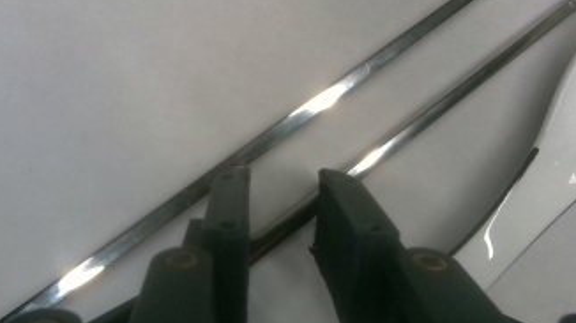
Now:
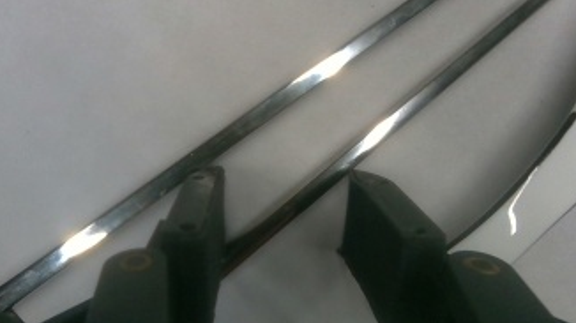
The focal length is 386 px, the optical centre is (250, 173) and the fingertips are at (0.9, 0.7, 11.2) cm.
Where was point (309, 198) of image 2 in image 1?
[301, 218]
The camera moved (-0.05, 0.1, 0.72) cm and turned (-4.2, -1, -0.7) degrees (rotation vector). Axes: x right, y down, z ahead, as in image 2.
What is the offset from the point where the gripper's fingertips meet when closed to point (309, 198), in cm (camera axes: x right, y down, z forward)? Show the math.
Match in image 1: (301, 218)
Lens distortion: small
Without the rotation = (301, 218) rotated by (4.2, 1, 0.7) degrees = (307, 190)
Shift in y = 190 − 198 = -8 px, too small to triangulate
Estimated depth ≈ 10.8 cm
Right of the camera = (x − centre x) × depth ÷ focal length = (309 − 250) × 10.8 ÷ 386 = 1.7 cm
Down from the camera = (y − centre y) × depth ÷ focal length = (198 − 173) × 10.8 ÷ 386 = 0.7 cm
Offset = (right, down, depth) − fingertips = (1.7, 0.7, 10.8) − (0.9, 0.7, 11.2) = (0.8, 0.0, -0.4) cm
If I closed now, would that point be between the fingertips? yes
